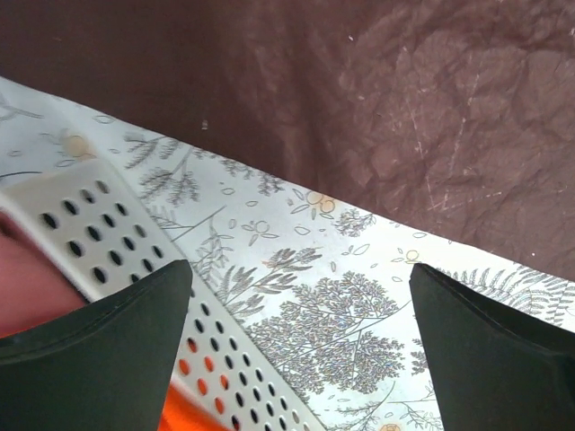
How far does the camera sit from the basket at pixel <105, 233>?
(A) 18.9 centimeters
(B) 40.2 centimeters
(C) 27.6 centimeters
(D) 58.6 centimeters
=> A
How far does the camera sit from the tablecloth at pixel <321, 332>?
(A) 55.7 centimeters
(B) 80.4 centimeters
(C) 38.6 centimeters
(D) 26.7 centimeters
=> D
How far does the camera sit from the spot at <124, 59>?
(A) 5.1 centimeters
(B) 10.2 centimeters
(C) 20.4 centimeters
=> C
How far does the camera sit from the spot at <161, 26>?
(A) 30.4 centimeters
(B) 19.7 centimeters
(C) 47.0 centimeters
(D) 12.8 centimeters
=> B
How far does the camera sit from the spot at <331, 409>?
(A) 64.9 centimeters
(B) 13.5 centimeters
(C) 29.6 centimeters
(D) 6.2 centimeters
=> C
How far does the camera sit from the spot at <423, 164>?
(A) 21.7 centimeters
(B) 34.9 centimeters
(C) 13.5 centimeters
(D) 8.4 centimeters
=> A
